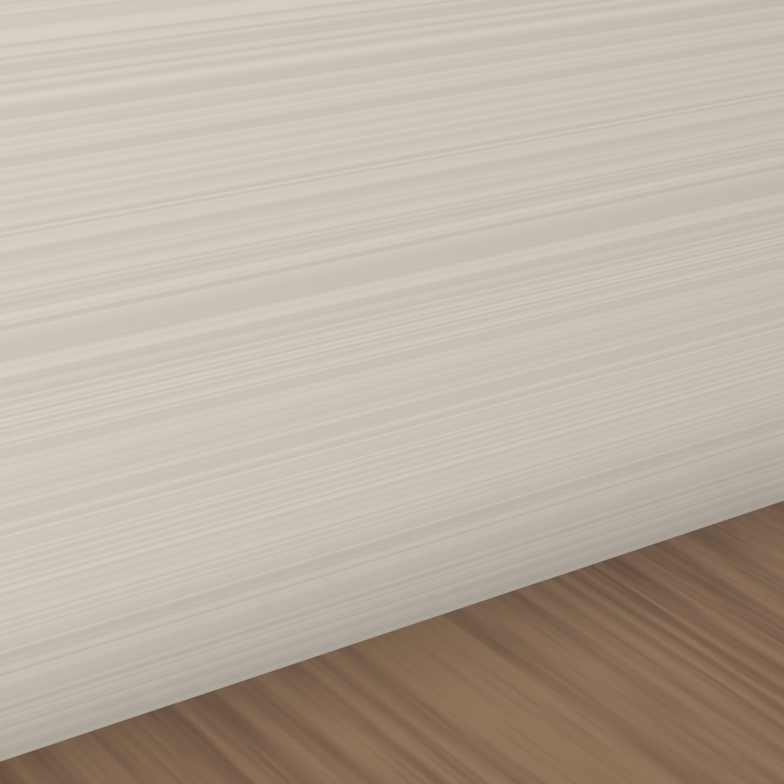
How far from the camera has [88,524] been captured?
44.2cm

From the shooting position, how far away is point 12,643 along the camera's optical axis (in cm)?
43.9

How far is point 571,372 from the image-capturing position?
0.514 metres

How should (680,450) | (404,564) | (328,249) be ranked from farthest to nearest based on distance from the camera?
1. (680,450)
2. (404,564)
3. (328,249)

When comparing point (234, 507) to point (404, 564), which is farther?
point (404, 564)

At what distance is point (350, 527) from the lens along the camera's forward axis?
1.594 ft

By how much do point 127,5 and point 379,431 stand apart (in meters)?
0.115

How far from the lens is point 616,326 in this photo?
0.518m

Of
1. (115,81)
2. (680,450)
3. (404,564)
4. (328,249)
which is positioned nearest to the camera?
(115,81)

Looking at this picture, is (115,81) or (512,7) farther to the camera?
(512,7)

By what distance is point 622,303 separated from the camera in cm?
51.7

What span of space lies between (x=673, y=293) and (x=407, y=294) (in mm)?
81

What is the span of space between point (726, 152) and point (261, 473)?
5.44 inches

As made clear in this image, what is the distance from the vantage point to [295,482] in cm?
47.2

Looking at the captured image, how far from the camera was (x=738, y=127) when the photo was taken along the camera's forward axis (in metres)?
0.523

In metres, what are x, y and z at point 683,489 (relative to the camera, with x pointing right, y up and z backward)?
(0.070, -0.024, -0.551)

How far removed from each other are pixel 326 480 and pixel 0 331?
3.53 inches

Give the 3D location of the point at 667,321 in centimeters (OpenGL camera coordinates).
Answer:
(6.4, 1.6, -52.8)

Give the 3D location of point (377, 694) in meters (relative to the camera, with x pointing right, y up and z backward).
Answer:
(-0.003, -0.063, -0.477)

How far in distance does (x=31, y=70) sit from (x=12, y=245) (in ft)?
0.104

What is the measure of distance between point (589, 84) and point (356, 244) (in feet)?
0.220

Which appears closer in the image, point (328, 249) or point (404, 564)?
point (328, 249)

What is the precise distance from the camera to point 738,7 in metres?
0.510
